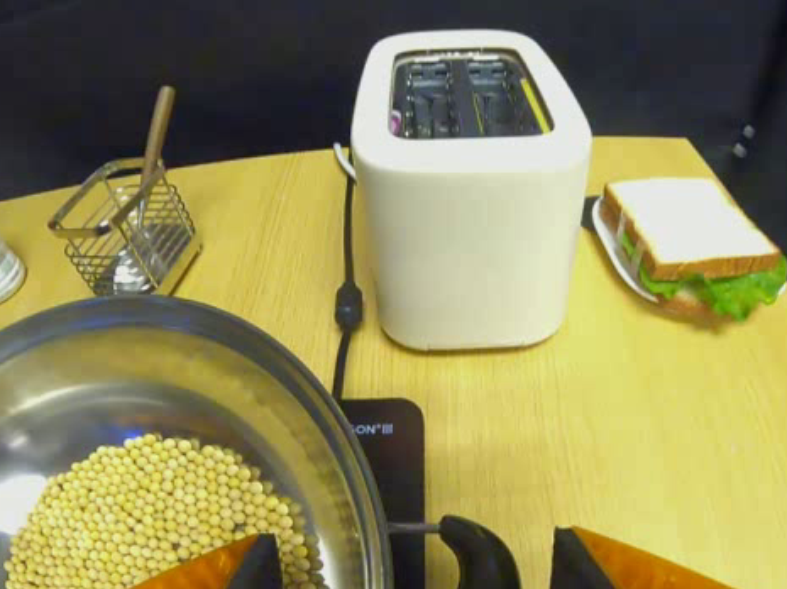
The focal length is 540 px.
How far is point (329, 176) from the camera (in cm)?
53.9
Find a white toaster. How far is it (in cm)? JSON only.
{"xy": [469, 122], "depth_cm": 27.4}
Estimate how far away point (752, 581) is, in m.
0.216
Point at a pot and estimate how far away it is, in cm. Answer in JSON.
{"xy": [115, 368], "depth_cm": 23.8}
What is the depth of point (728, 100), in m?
0.660
